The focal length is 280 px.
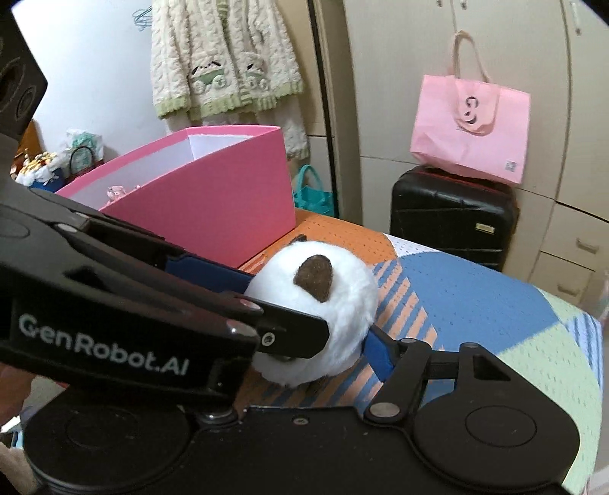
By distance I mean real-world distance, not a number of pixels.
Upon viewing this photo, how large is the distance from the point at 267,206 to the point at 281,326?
7.41 inches

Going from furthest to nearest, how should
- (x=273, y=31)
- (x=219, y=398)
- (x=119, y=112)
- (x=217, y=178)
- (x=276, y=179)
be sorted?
(x=119, y=112) → (x=273, y=31) → (x=276, y=179) → (x=217, y=178) → (x=219, y=398)

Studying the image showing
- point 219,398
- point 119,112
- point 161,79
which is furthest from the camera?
point 119,112

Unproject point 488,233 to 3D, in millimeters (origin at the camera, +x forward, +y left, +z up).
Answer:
(596, -473, 80)

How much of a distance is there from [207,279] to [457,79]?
0.81m

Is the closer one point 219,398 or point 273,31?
point 219,398

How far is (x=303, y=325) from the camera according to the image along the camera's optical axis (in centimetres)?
10.2

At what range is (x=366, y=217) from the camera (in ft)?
3.62

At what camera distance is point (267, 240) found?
0.920 feet

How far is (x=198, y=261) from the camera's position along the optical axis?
0.446 feet

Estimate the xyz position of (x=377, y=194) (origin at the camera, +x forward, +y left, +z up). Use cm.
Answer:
(100.9, -28.8, 26.7)

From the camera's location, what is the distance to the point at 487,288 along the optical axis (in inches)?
7.83

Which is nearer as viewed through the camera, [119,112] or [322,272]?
[322,272]

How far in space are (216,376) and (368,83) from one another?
98.2 cm

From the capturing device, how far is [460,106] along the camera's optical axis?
0.57 meters

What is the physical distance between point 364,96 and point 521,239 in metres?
0.72

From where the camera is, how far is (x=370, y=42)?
672 millimetres

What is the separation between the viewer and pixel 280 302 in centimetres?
11.7

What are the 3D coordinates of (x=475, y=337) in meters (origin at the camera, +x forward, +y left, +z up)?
(0.166, -0.122, -0.050)

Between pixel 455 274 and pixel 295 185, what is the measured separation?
1.04 m

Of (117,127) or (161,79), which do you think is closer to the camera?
(161,79)

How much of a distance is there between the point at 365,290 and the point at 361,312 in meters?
0.01

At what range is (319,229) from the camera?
298 millimetres
